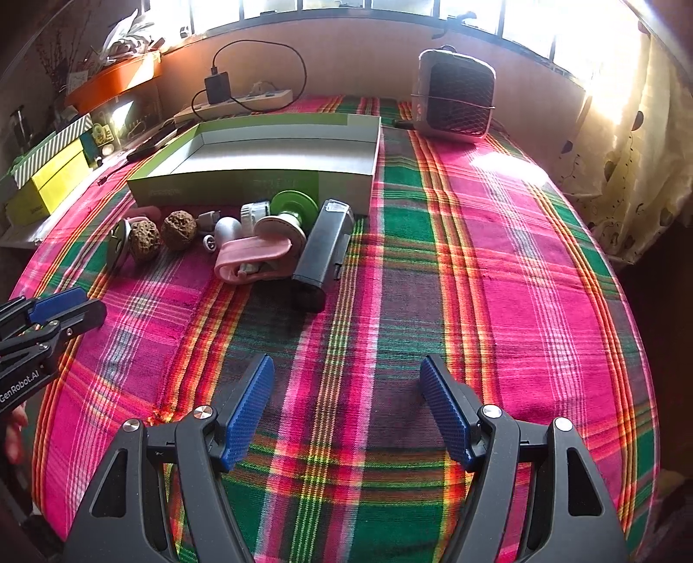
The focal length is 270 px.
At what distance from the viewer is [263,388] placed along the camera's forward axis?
10.2 cm

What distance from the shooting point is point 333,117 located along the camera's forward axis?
0.834ft

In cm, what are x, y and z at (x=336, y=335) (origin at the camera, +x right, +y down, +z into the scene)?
(-0.4, 2.3, 13.5)

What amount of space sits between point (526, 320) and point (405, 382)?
0.304ft

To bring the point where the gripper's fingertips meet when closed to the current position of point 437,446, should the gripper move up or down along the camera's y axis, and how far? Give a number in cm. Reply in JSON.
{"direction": "down", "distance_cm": 3.4}

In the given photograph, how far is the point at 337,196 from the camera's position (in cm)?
18.0

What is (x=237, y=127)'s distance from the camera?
27.2 centimetres

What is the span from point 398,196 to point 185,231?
0.549 feet

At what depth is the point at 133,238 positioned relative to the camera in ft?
0.48

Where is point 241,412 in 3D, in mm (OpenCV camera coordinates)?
(-34, 40, 77)

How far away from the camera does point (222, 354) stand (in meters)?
0.13

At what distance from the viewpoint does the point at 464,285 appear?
0.16 meters

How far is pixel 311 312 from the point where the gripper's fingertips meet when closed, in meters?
0.03

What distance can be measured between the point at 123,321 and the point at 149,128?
62.4cm

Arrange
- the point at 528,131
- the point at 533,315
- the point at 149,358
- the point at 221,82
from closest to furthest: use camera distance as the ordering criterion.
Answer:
1. the point at 149,358
2. the point at 533,315
3. the point at 221,82
4. the point at 528,131

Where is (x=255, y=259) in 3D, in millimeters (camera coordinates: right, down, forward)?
(-47, -17, 136)

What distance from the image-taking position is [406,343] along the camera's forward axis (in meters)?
0.13

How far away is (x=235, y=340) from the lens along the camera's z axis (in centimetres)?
13.2

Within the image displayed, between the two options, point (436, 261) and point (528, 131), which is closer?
point (436, 261)

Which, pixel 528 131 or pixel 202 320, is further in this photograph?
pixel 528 131

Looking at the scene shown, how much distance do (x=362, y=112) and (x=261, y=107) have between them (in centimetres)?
18.8

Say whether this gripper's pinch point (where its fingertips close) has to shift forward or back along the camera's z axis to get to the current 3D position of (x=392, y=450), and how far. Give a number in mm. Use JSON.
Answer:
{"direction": "back", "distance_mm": 29}

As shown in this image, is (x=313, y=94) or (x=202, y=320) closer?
(x=202, y=320)

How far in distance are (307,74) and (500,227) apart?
0.52m

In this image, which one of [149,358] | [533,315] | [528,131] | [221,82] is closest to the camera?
[149,358]

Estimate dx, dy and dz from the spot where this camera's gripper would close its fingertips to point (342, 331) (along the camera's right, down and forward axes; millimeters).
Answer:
(-2, -15, 8)

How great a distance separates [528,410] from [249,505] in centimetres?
14.3
